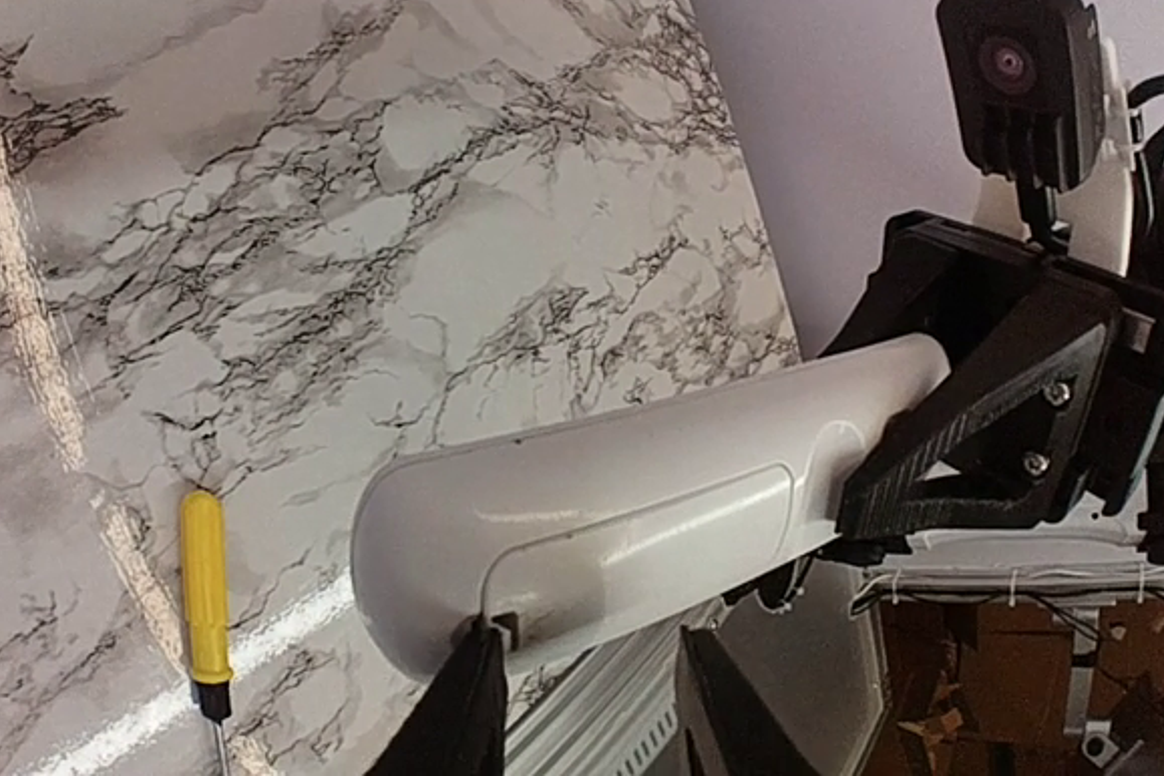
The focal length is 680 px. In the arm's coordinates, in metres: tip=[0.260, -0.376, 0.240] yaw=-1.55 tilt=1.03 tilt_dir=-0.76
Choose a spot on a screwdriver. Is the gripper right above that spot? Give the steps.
Screwdriver: pixel (202, 513)
Where the gripper would land: (549, 650)
Error right in the picture: about 0.007 m, ignoring height (the point only appears left of the landing spot because of the viewpoint)
Error up in the picture: about 0.007 m
Picture right, in the arm's axes = (cos(yaw), sin(yaw)) = (cos(-1.55), sin(-1.55)) = (0.021, -1.000)
Picture up, in the arm's axes = (-sin(yaw), cos(yaw)) = (1.000, 0.021)
Move = error right * picture right + error up * picture up = 0.007 * (0.021, -1.000) + 0.007 * (1.000, 0.021) = (0.007, -0.007) m
Target = tip + move = (0.260, -0.376) + (0.007, -0.007) = (0.267, -0.383) m
Length of the move = sqrt(0.007^2 + (-0.007)^2) = 0.010 m
Lined up (within 0.02 m)? 0.010 < 0.02, so yes
